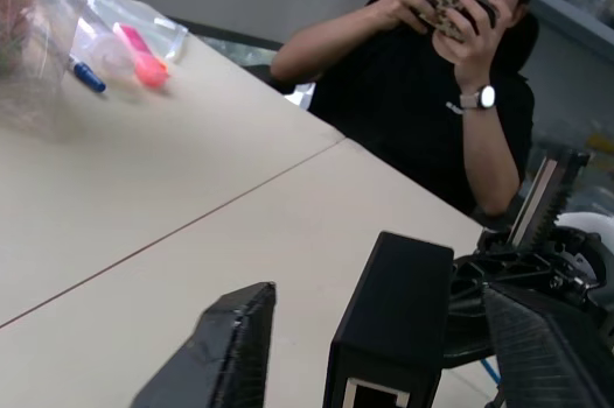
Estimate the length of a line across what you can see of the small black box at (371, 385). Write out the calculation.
True size ~ 2.1 cm
Edge pixels: (327, 375), (432, 401)
Apparent size = sqrt((432 - 327)**2 + (401 - 375)**2) = 108 px
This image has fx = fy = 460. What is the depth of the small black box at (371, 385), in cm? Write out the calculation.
Distance = focal length * true size / apparent size = 460 * 2.1 / 108 = 8.9 cm
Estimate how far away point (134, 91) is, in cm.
46.1
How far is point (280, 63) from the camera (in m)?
0.901
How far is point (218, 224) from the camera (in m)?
0.354
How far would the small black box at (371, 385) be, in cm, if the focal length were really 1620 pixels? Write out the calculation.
Distance = focal length * true size / apparent size = 1620 * 2.1 / 108 = 31.5 cm
